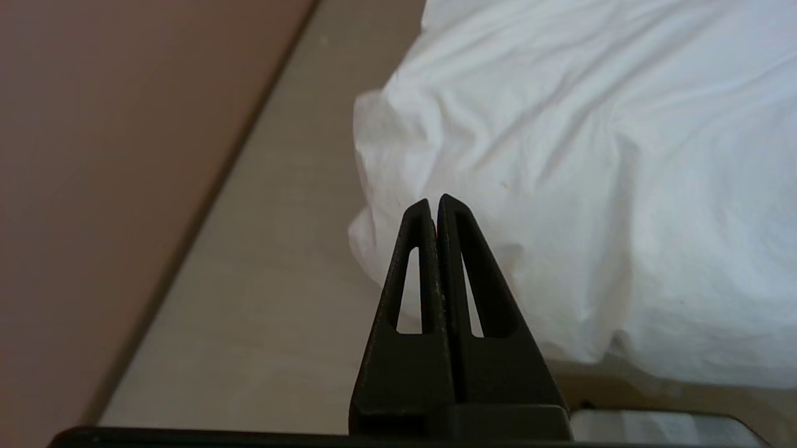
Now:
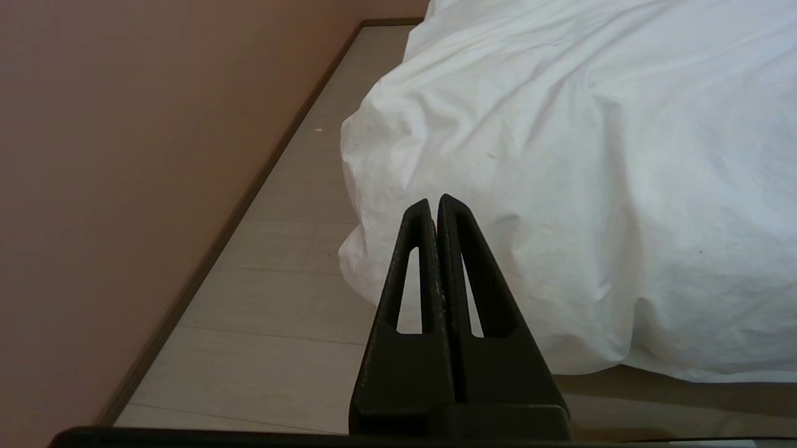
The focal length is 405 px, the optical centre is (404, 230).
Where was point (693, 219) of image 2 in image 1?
[682, 272]
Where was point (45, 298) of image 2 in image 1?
[68, 241]
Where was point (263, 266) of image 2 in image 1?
[269, 197]
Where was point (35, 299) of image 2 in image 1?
[59, 242]
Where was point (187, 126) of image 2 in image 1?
[185, 48]
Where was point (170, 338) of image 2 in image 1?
[185, 264]
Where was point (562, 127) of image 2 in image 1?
[578, 164]
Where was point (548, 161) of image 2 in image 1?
[558, 198]
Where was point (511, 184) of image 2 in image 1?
[519, 216]
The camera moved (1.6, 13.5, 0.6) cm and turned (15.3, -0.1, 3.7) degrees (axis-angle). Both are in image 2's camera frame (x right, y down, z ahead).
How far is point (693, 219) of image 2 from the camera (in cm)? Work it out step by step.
Match in image 1: (682, 272)
Lens distortion: small
Corrected for the turn = (682, 272) rotated by (-15.3, 0.1, -3.7) degrees = (706, 367)
Shift in y = 367 − 219 = 148 px
Pixels from centre = 367 − 230 = 137 px
Depth = (focal length × move down − pixels from centre × move ahead) ÷ shift = (405 × 13.5 − 137 × 0.6) ÷ 148 = (5467.5 − 82.2) ÷ 148 = 5385.3 ÷ 148 = 36.4 cm
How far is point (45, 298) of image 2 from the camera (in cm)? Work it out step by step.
Match in image 1: (68, 241)
Lens distortion: too large to triangulate
Depth by eye ≈ 70.3 cm
